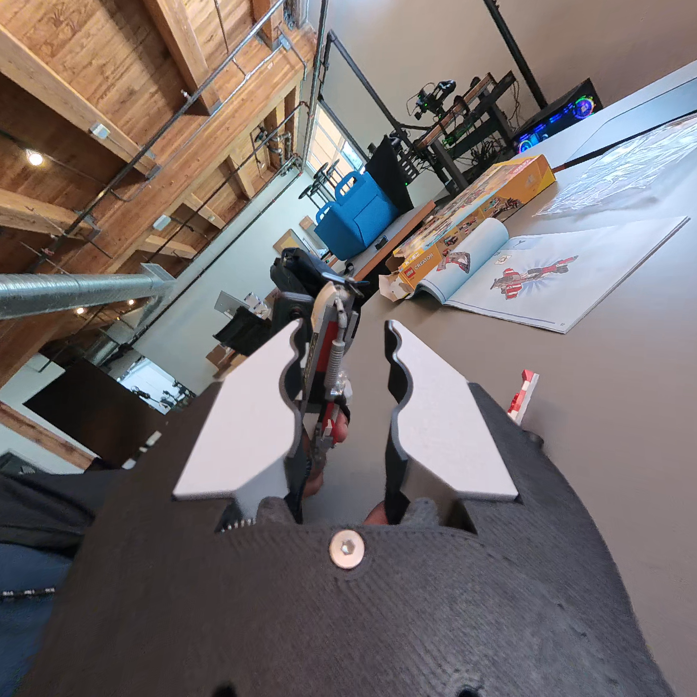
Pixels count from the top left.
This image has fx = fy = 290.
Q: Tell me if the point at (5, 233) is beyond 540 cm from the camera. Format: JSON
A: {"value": false}
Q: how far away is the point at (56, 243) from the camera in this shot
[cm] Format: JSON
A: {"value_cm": 335.2}
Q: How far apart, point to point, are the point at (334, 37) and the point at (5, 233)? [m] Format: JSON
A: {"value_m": 4.024}
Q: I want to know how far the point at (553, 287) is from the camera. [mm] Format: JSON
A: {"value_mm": 276}
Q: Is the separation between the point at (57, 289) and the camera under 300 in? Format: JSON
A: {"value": true}
